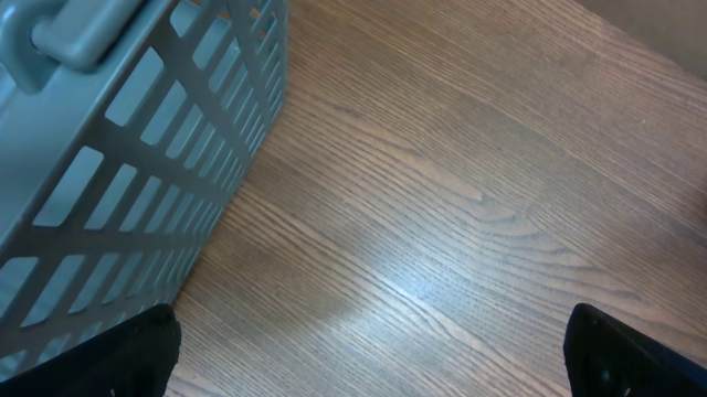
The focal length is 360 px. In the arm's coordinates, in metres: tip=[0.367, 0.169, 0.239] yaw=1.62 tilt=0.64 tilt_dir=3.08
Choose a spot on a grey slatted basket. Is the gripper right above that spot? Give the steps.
Grey slatted basket: pixel (130, 139)
Spot straight below the gripper: (331, 282)
Offset right in the picture: about -0.070 m
Offset up in the picture: about 0.055 m
Picture right, in the arm's axes = (cos(yaw), sin(yaw)) = (cos(1.62), sin(1.62)) = (-0.049, 0.999)
Picture up, in the arm's axes = (-sin(yaw), cos(yaw)) = (-0.999, -0.049)
Move = offset right * picture right + offset up * picture up = -0.070 * (-0.049, 0.999) + 0.055 * (-0.999, -0.049) = (-0.052, -0.073) m
New position = tip + move = (0.367, 0.169) + (-0.052, -0.073) = (0.315, 0.096) m
Distance to move = sqrt((-0.052)^2 + (-0.073)^2) = 0.090 m
Lined up (within 0.02 m)? 0.090 >= 0.02, so no
